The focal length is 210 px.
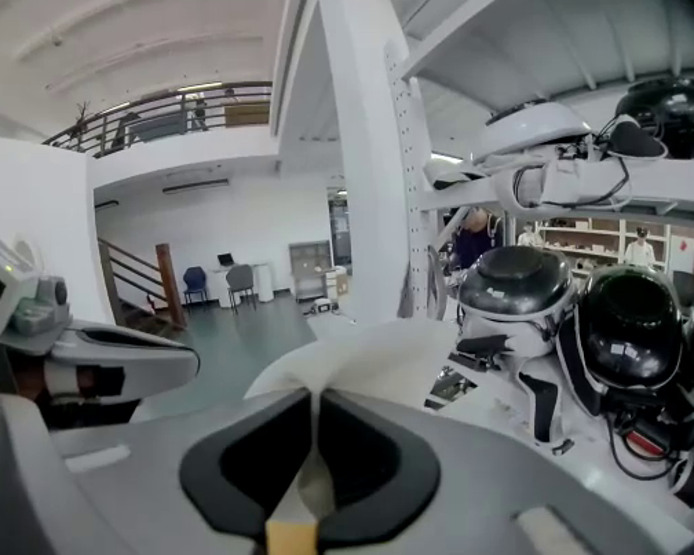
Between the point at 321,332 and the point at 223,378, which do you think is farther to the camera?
the point at 321,332

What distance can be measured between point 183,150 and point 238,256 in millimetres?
2029

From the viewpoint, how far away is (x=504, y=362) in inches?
15.69

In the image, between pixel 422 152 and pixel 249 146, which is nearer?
pixel 422 152

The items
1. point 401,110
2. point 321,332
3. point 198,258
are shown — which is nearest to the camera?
point 401,110

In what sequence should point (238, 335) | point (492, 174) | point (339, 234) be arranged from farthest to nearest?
1. point (339, 234)
2. point (238, 335)
3. point (492, 174)

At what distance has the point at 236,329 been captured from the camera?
2410mm

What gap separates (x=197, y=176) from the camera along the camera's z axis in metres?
2.924

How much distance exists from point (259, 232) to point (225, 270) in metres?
0.988

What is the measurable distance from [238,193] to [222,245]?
1.029 m

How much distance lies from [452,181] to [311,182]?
4.041 m

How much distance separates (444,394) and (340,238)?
437.7 centimetres

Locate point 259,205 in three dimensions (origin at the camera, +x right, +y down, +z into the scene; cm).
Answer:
(-161.3, -137.3, 357.9)

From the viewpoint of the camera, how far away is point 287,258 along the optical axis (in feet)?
12.963

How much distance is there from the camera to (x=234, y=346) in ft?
6.493

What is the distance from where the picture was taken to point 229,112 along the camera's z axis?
227.9 centimetres

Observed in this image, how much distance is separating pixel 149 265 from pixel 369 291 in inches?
128.25

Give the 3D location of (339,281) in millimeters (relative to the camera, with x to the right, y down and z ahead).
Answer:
(-152, 84, 4278)

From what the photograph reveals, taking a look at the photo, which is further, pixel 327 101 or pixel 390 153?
pixel 327 101

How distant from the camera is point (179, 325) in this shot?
7.514ft

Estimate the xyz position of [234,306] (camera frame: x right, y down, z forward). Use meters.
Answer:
(-1.928, 0.492, 3.219)

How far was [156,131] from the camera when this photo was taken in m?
1.918

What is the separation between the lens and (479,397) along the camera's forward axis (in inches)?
30.87
